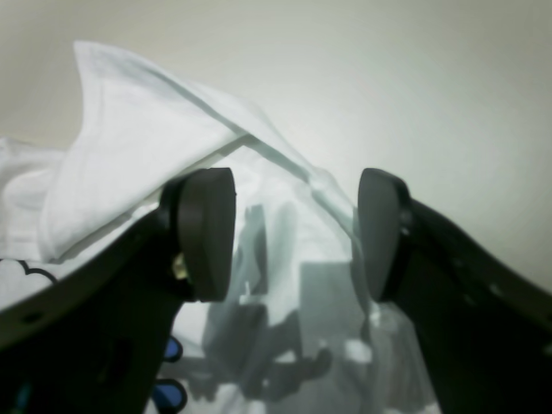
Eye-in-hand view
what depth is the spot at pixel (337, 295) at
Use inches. 6.9 inches
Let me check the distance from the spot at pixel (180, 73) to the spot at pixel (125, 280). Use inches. 6.5 inches
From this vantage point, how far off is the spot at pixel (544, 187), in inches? 7.1 inches
